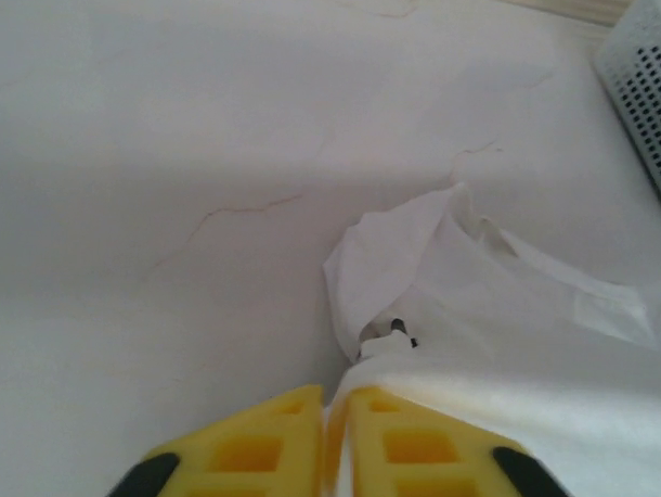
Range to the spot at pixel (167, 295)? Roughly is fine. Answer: 266 mm
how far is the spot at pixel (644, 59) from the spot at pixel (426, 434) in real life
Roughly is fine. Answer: 591 mm
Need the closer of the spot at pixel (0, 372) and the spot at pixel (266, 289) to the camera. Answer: The spot at pixel (0, 372)
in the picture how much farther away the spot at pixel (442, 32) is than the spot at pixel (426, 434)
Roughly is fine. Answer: 394 mm
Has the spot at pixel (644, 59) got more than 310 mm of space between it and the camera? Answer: Yes
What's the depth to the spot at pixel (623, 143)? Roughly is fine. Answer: 516 mm
